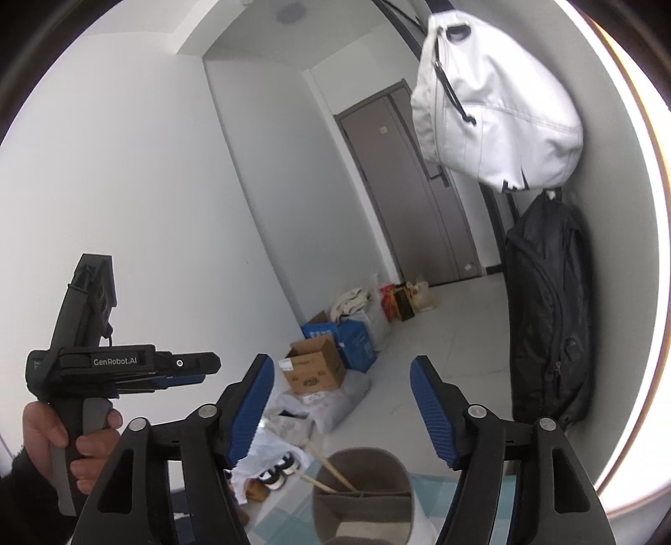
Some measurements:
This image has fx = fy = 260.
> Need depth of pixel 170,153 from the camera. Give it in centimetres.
92.7 centimetres
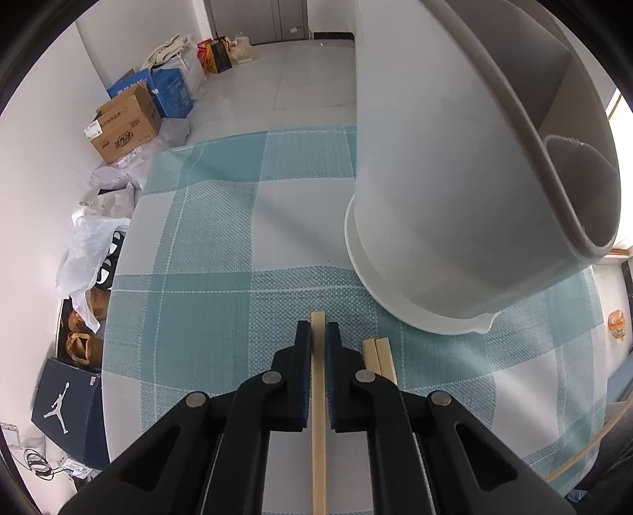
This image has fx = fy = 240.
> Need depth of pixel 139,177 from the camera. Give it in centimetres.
62.9 centimetres
